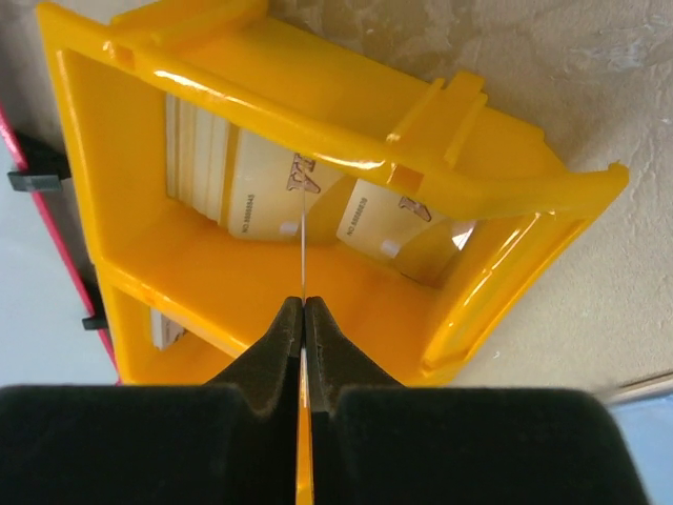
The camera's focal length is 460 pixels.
At what distance from the camera does the surface at 609,75 appear?
Answer: About 0.152 m
What's the range from the camera to the surface at 250,114?
Answer: About 0.123 m
Work out how far the surface at 596,38 is from the camera's viewpoint.
Answer: About 0.147 m
Tell me the distance from the camera to the surface at 366,369.
Answer: About 0.087 m
